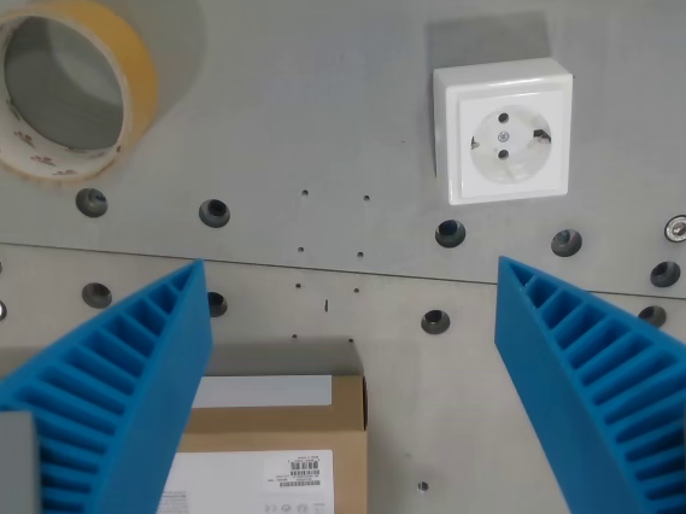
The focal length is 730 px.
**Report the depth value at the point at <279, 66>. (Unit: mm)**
396 mm

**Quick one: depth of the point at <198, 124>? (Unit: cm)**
40.9 cm

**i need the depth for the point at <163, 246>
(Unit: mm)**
440 mm

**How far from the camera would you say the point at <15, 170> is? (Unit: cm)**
36.8 cm

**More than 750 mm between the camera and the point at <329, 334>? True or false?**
False

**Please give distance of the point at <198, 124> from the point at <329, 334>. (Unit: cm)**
15.4 cm

